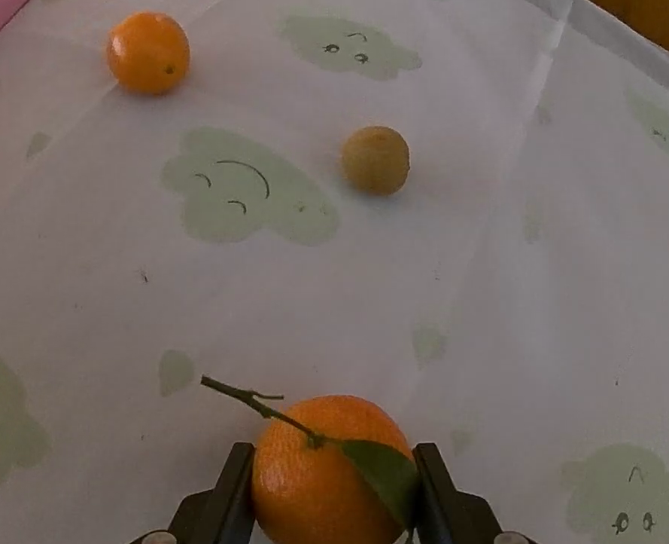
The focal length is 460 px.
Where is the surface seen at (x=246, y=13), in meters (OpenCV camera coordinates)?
(-0.043, -0.132, 0.205)

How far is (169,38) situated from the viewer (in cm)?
15.8

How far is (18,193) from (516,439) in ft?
0.652

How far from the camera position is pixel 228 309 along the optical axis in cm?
13.8

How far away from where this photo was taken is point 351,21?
20.9cm

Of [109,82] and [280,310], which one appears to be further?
[109,82]

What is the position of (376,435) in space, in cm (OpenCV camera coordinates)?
(0.9, 3.5, 9.6)

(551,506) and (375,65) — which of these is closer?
(551,506)

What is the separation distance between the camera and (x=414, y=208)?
0.161 m

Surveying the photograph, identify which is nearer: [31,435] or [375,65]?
[31,435]

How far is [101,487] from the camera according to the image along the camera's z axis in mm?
109

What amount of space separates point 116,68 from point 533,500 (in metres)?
0.218

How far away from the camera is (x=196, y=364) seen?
12.9 cm

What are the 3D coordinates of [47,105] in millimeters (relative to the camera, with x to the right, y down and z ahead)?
(-126, -78, 168)

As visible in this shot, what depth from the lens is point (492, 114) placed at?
0.189 m

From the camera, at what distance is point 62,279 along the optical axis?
13.5cm

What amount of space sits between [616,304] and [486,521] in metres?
0.116

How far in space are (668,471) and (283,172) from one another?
0.596 feet

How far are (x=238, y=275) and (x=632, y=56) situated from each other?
11.48 inches

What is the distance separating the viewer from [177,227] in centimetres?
14.8

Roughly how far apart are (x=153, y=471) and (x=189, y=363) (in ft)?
0.109

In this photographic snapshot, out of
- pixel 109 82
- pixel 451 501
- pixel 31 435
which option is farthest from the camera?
pixel 109 82

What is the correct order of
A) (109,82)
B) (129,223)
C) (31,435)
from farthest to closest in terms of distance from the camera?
1. (109,82)
2. (129,223)
3. (31,435)
